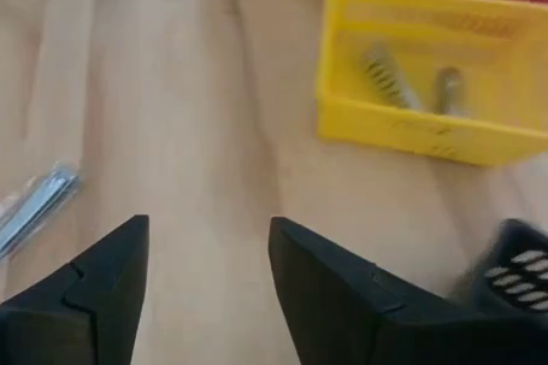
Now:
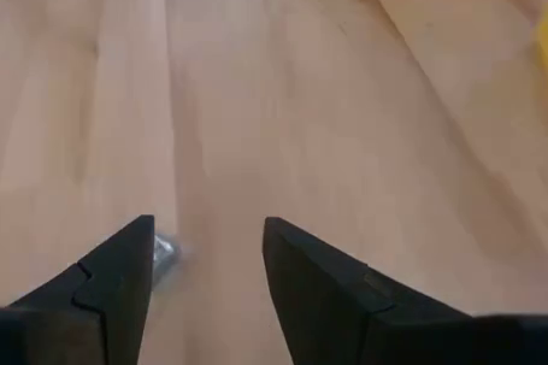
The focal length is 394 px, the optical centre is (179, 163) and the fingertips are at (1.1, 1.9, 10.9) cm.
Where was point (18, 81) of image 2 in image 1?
out of view
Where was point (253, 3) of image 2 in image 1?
[156, 8]
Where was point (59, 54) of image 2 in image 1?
[13, 42]
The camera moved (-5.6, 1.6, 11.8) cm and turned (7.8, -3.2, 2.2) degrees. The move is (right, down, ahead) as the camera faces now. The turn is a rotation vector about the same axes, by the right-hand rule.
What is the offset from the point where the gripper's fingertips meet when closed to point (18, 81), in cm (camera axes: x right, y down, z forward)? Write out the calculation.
Same point in image 1: out of view, so can't triangulate
Depth by eye ~ 24.5 cm
Right of the camera = (x - centre x) * depth / focal length = (18 - 179) * 24.5 / 394 = -10.0 cm
Down from the camera = (y - centre y) * depth / focal length = (81 - 163) * 24.5 / 394 = -5.1 cm
From the fingertips = (right, down, depth) - fingertips = (-10.0, -5.1, 24.5) - (1.1, 1.9, 10.9) = (-11.1, -7.0, 13.6) cm
Between the fingers? no
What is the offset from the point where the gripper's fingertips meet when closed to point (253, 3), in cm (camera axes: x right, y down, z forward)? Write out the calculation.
Same point in image 1: (156, 8)
Lens distortion: small
Without the rotation = (156, 8) rotated by (-7.8, 3.2, -2.2) degrees = (174, 68)
Parallax in x = 174 - 253 = -79 px
Pixels from centre = 174 - 179 = -5 px
Depth = (focal length * move right - pixels from centre * move ahead) / parallax = (394 * (-5.6) - (-5) * 11.8) / (-79) = (-2206.4 - (-59)) / (-79) = -2147.4 / (-79) = 27.2 cm
Right of the camera ~ 5.2 cm
Down from the camera ~ -11.2 cm
From the fingertips = (right, down, depth) - fingertips = (5.2, -11.2, 27.2) - (1.1, 1.9, 10.9) = (4.1, -13.1, 16.3) cm
Between the fingers? no
